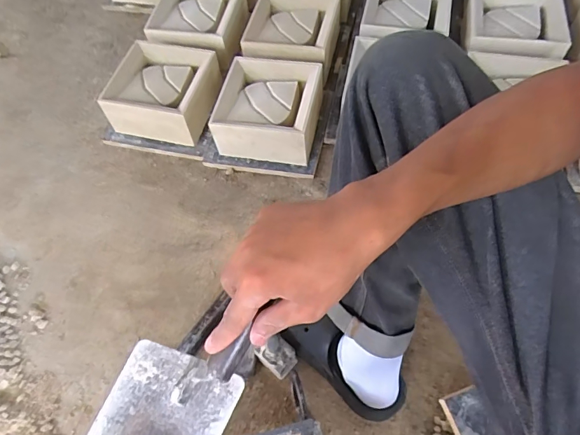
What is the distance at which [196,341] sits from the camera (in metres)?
0.692

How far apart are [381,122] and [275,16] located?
733mm

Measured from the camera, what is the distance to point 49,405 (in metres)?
0.682

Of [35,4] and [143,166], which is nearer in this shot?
[143,166]

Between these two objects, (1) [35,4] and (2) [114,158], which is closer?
(2) [114,158]

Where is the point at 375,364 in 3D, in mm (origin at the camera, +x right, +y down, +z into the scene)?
(114, 196, 545)

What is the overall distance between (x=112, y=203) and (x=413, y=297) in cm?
65.4

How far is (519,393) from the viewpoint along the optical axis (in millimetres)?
365

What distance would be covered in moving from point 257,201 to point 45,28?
845 mm

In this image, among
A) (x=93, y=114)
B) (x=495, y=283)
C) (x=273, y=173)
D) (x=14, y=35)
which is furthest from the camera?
(x=14, y=35)

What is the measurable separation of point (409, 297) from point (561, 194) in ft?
0.658

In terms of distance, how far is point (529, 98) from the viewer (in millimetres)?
309

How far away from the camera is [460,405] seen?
1.581ft

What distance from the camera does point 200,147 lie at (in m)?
0.920

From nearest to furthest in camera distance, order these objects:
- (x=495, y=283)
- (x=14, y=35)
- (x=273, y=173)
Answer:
1. (x=495, y=283)
2. (x=273, y=173)
3. (x=14, y=35)

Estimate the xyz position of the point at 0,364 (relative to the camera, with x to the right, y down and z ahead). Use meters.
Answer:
(-0.502, 0.256, 0.710)

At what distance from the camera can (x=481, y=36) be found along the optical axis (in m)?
0.909

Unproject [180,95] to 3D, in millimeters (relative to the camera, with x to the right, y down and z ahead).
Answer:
(-238, -267, 891)

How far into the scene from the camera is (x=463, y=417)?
1.560 feet

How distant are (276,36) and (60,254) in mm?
667

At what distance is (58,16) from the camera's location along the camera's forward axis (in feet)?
3.852

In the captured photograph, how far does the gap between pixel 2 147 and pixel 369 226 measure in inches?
39.10
